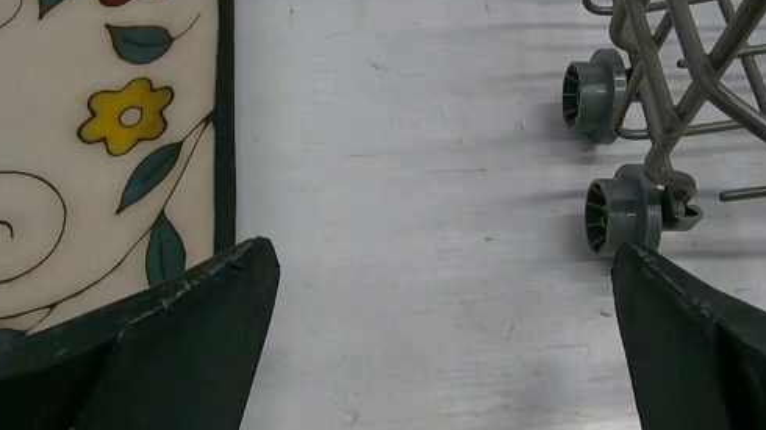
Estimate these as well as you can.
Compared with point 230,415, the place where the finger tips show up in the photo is higher.
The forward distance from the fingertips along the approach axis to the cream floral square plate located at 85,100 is 0.08 meters.
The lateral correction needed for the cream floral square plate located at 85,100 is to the left.
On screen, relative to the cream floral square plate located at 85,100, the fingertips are lower.
